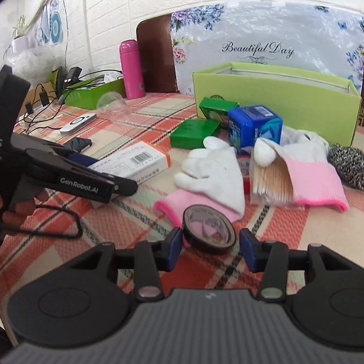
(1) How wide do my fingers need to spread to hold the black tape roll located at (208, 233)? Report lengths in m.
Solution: roughly 0.04 m
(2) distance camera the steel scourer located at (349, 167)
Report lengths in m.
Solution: roughly 0.21 m
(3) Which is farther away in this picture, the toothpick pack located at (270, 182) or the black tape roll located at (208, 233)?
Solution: the toothpick pack
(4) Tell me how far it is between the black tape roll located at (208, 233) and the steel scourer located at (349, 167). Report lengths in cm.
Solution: roughly 19 cm
